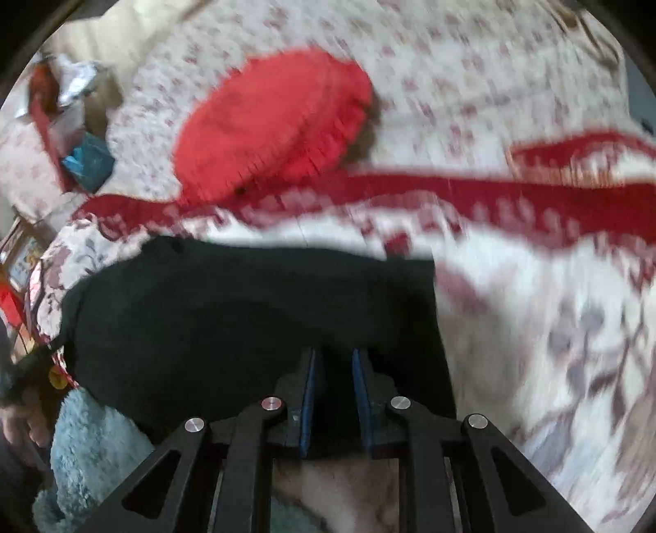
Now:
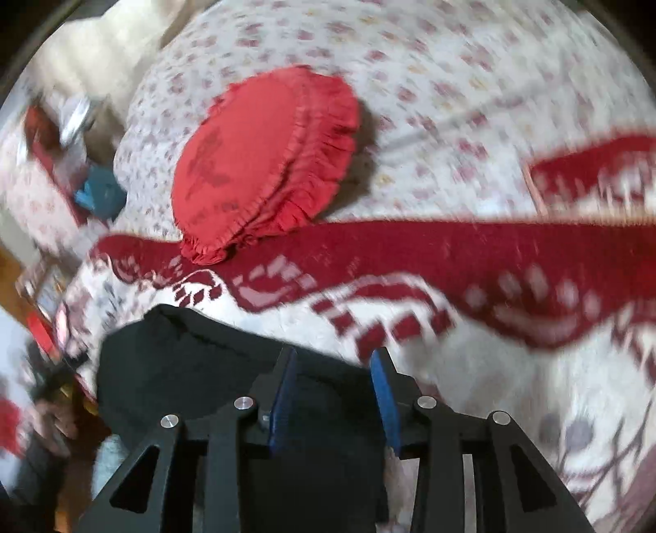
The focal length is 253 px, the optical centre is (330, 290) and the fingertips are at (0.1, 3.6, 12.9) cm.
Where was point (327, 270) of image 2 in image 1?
[344, 193]
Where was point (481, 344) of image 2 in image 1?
[493, 244]
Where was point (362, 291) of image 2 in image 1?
[381, 205]
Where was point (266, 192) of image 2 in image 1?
[283, 142]
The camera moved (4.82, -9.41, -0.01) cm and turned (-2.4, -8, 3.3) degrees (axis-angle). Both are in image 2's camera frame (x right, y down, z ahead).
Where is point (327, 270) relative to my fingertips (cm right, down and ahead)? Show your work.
Match in image 1: (344, 193)
Lens distortion: small
With the camera's turn undone = (344, 193) rotated by (2.4, 8, -3.3) degrees = (374, 177)
Parallax in y = 177 - 270 = -93 px
Pixels from centre = 177 - 290 = -113 px
Depth = (focal length × move down - pixels from centre × move ahead) / parallax = (253 × (-9.41) - (-113) × (-0.01)) / (-93) = (-2380.73 - 1.13) / (-93) = -2381.86 / (-93) = 25.6 cm
Right of the camera = (x - centre x) × depth / focal length = (327 - 330) × 25.6 / 253 = -0.3 cm
Down from the camera = (y - centre y) × depth / focal length = (270 - 290) × 25.6 / 253 = -2.0 cm
Offset = (right, down, depth) - fingertips = (-0.3, -2.0, 25.6) - (0.1, 3.6, 12.9) = (-0.4, -5.6, 12.7) cm
If I closed now, would that point be between the fingertips? no
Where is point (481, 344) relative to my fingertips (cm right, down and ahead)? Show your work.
Match in image 1: (493, 244)
Lens distortion: too large to triangulate
Estimated depth ≈ 15.4 cm
Right of the camera ≈ 10.7 cm
Down from the camera ≈ 3.8 cm
Offset = (right, down, depth) - fingertips = (10.7, 3.8, 15.4) - (0.1, 3.6, 12.9) = (10.6, 0.2, 2.5) cm
If I closed now, would that point be between the fingertips? no
